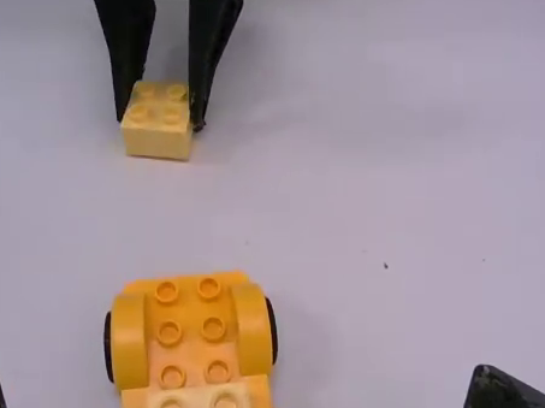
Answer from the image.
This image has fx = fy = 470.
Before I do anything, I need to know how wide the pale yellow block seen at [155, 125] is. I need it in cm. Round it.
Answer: about 3 cm
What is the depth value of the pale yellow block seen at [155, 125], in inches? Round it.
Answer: about 9 in
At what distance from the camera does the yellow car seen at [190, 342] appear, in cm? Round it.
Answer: about 17 cm
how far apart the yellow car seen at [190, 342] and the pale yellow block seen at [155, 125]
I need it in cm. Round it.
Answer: about 11 cm
